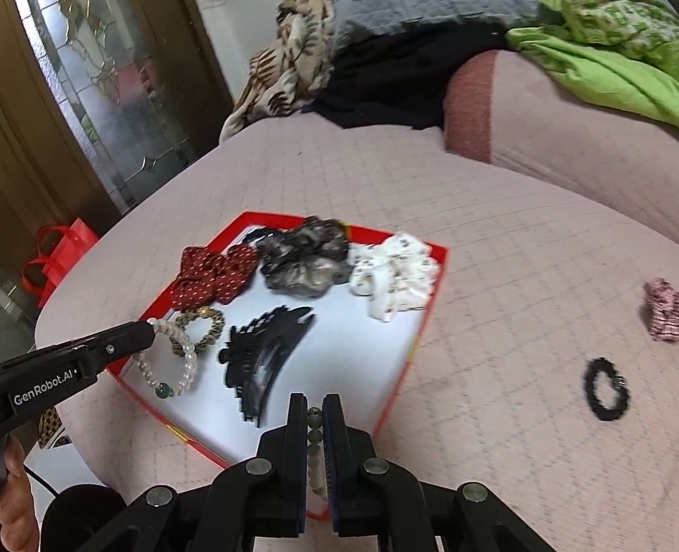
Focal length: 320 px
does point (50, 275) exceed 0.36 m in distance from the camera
Yes.

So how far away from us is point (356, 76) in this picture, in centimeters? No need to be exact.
It's 61 cm away.

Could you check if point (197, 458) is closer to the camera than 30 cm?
Yes.

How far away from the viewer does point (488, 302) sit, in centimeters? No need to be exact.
That's 29 cm.

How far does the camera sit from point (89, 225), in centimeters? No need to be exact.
Estimated at 76 cm.

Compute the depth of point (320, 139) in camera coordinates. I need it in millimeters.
Its depth is about 607 mm.

